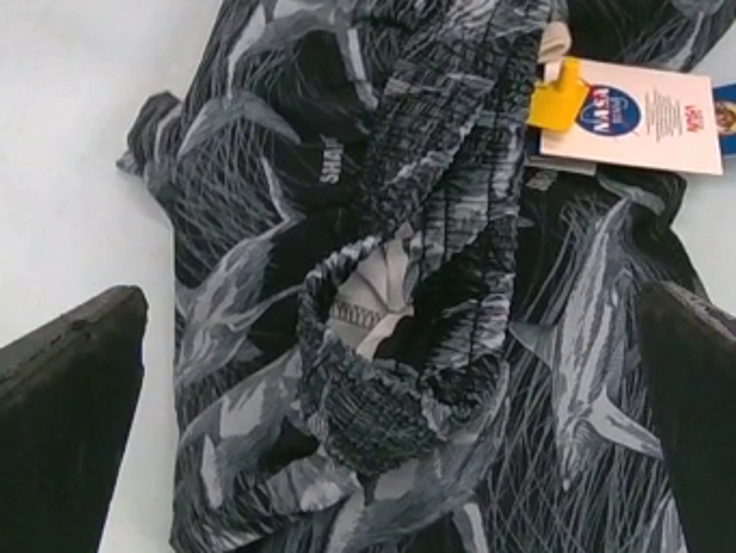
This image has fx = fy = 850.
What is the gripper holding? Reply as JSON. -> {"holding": null}
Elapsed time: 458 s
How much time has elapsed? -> 458 seconds have elapsed.
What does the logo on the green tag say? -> The tag with the logo is pale pinkish-white rather than green, and its logo says NASA.
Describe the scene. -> A black and grey garment with a shark print and a gathered elastic waistband lies on a white surface. Paper tags, one with a NASA logo, are attached near the top right. Two dark gripper jaws reach in from the left and right edges.
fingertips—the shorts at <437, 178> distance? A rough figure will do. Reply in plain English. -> I'd put it at 0.16 m.
